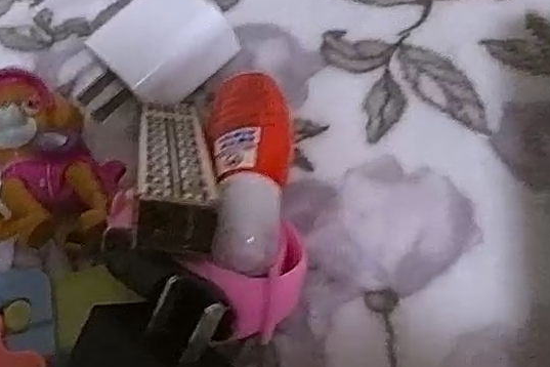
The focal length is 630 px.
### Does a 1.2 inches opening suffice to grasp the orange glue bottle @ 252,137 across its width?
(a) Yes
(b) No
(a)

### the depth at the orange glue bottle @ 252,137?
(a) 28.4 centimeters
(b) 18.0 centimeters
(b)

